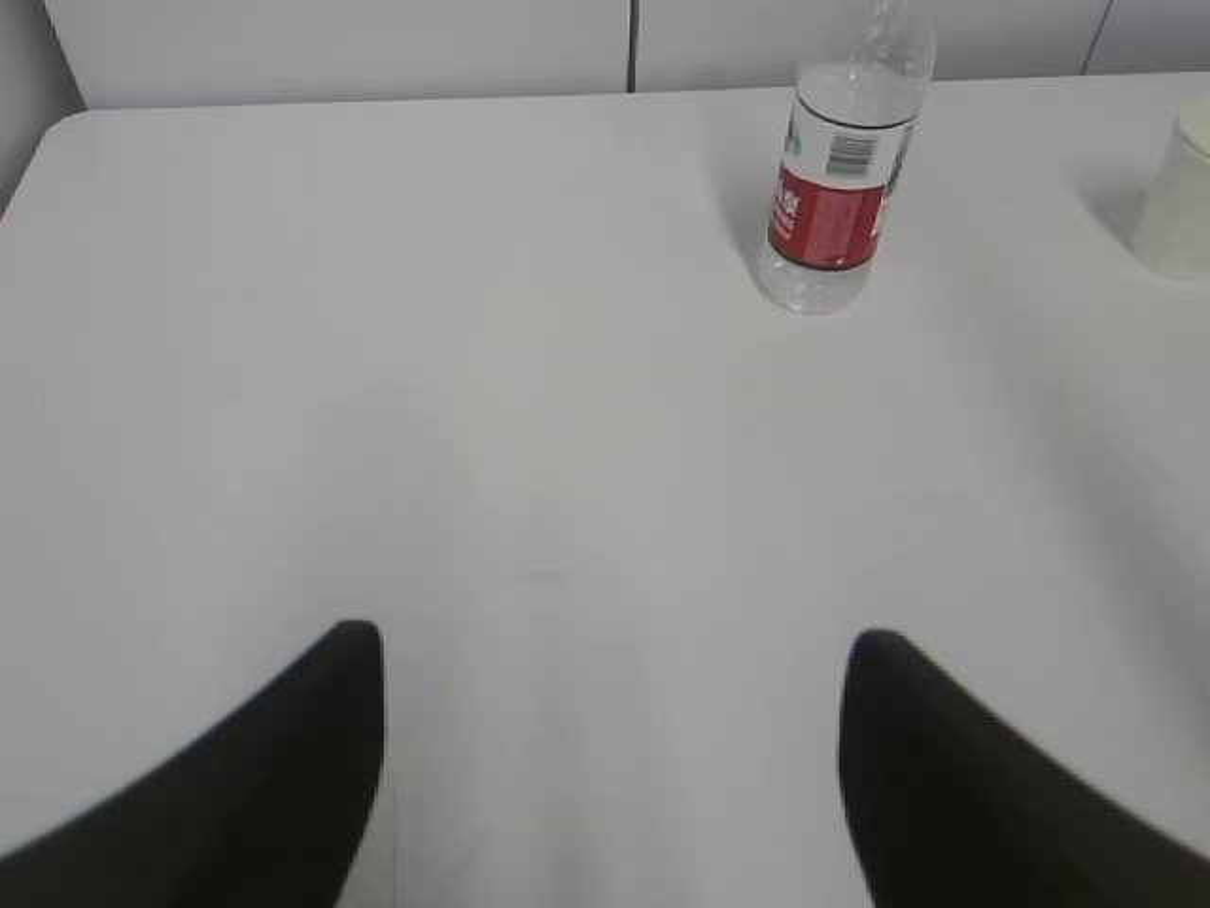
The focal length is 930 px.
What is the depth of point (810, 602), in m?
0.40
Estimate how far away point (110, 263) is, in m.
0.55
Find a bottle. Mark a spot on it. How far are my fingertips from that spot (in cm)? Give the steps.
Where the fingertips would meet: at (622, 667), depth ≈ 12.0 cm
Bottle: at (859, 93), depth ≈ 44.1 cm
Ahead = object depth − fingertip depth = 44.1 − 12.0 = 32.1 cm
Right of the fingertips ≈ 11.7 cm
Down from the fingertips ≈ -18.7 cm
Total distance = √(ahead² + right² + down²) = √(32.1² + 11.7² + (-18.7)²) = 38.9 cm
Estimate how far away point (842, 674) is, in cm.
37.8
